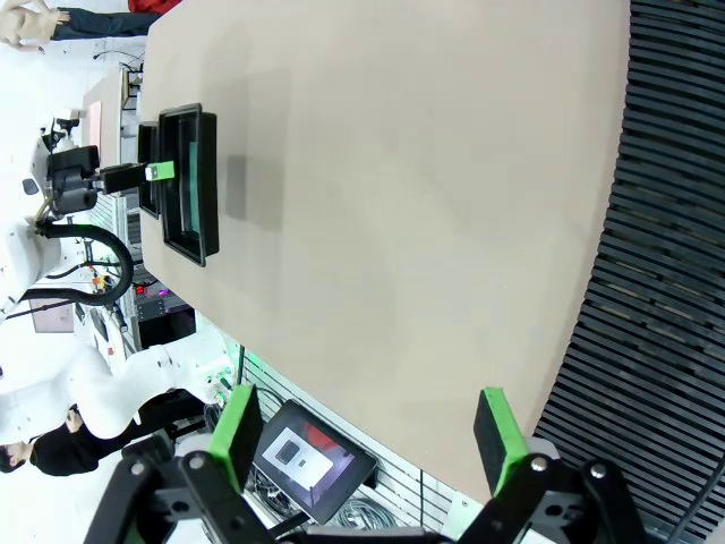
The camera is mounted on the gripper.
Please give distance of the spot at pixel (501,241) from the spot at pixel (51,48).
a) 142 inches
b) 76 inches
a) 142 inches

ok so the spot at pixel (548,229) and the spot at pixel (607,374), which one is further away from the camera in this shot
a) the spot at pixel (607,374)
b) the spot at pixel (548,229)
b) the spot at pixel (548,229)

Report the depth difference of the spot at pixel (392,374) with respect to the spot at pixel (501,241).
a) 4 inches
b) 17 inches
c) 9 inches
a) 4 inches

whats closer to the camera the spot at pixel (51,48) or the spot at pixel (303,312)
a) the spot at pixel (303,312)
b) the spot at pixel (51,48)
a) the spot at pixel (303,312)

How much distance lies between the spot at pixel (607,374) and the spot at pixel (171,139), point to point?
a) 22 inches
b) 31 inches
a) 22 inches

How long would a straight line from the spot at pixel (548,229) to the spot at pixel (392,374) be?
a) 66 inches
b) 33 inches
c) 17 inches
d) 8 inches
d) 8 inches

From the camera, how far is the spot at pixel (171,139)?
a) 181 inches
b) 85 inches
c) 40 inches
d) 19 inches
d) 19 inches

